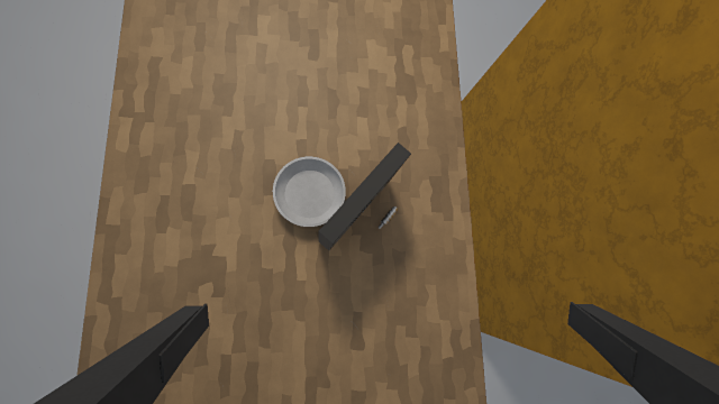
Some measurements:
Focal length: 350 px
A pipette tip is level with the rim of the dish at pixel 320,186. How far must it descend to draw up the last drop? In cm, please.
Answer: 2.0
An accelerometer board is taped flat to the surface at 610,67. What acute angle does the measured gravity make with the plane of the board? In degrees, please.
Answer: 0
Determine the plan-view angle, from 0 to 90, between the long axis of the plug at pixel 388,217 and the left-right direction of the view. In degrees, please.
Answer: 50
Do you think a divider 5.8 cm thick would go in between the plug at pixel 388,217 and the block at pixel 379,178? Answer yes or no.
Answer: no
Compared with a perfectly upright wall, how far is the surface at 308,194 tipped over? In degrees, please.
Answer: 90
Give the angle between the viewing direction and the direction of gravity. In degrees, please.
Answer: 13
